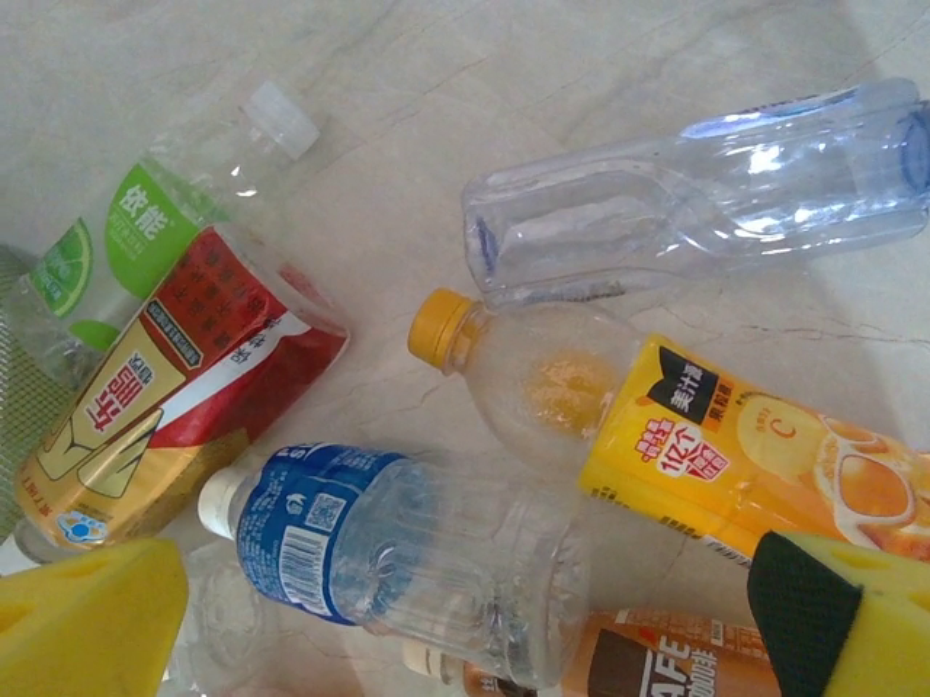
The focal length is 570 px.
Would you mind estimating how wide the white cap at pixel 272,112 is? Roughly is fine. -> 18 millimeters.
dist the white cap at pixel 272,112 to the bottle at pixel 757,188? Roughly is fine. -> 197 millimeters.
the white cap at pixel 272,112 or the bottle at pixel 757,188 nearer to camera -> The bottle.
